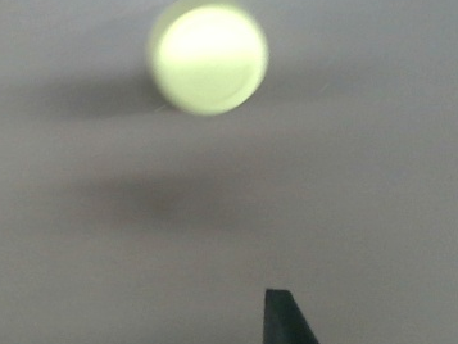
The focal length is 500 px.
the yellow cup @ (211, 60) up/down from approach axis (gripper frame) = Up 3.1 in.
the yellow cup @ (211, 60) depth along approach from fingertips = 4.1 in.
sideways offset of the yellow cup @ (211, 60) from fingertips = Right 1.6 in.
